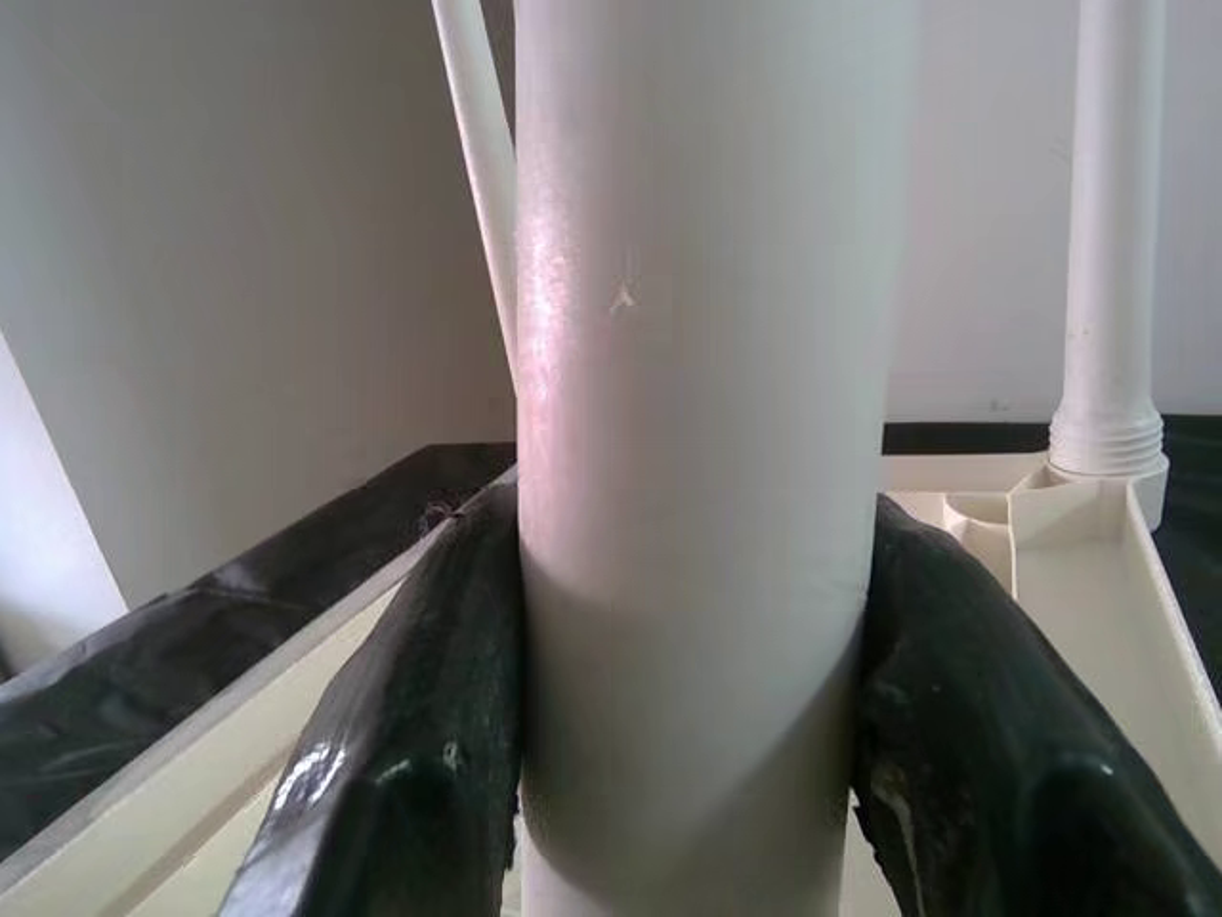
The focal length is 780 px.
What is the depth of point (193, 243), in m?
0.832
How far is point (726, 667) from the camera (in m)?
0.066
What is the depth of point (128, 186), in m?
0.825
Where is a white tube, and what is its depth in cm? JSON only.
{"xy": [715, 151], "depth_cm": 6.0}
